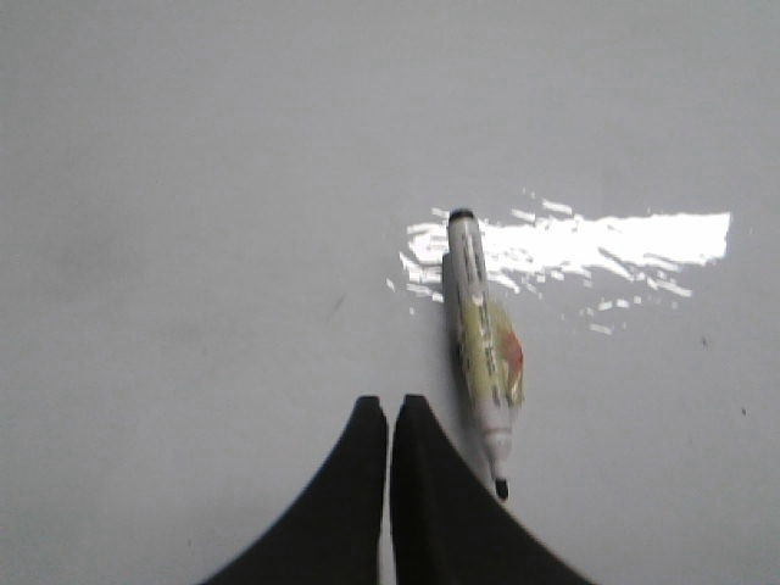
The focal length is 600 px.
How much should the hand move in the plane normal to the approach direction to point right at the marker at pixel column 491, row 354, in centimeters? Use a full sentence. The in-plane displacement from the gripper axis to the marker at pixel column 491, row 354 amounts to 4.7 centimeters right and 5.7 centimeters down.
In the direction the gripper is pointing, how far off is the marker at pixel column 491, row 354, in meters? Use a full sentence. Measured along the approach axis, the fingertips are short of the marker at pixel column 491, row 354 by 0.137 meters.
